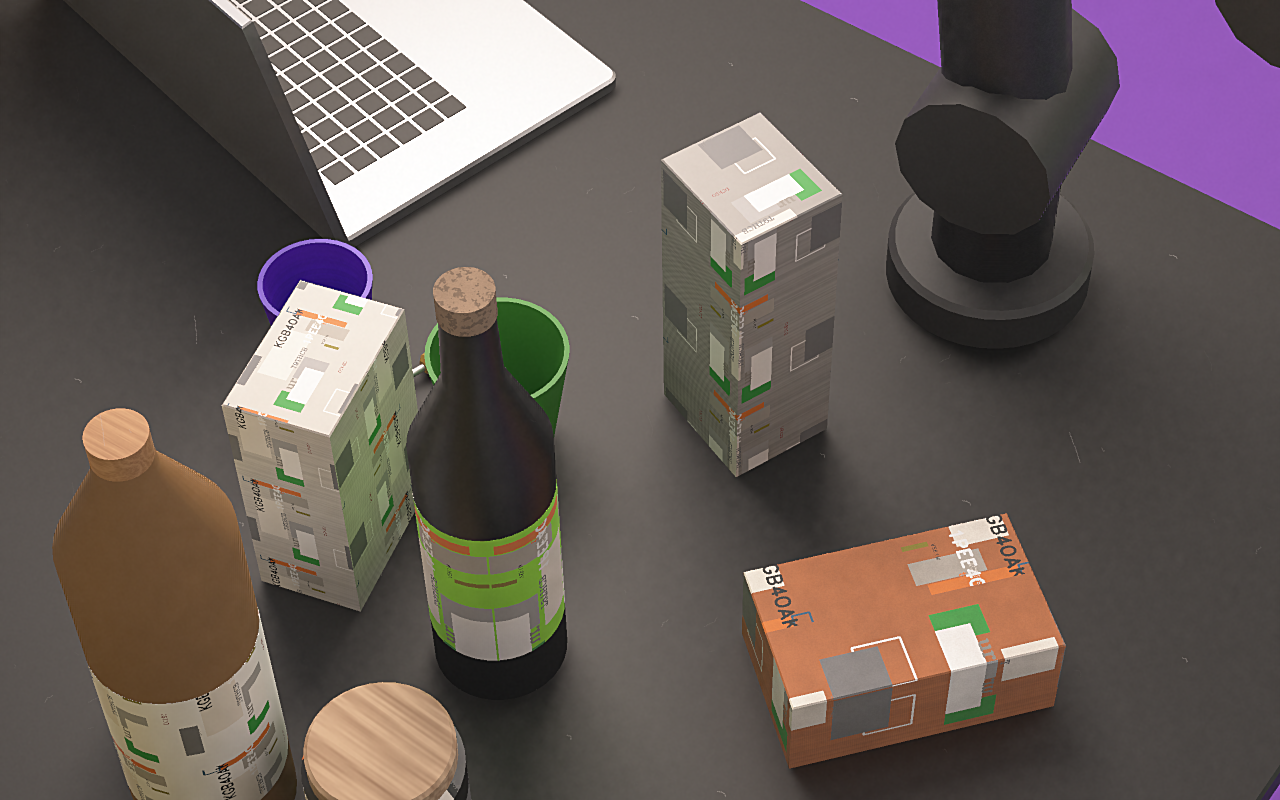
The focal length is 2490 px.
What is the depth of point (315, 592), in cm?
144.1
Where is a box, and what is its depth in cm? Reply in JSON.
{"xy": [326, 443], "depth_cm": 132.0}
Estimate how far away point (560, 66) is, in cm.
171.4
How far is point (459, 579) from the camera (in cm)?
131.4
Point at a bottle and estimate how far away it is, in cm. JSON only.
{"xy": [486, 506], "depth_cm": 126.1}
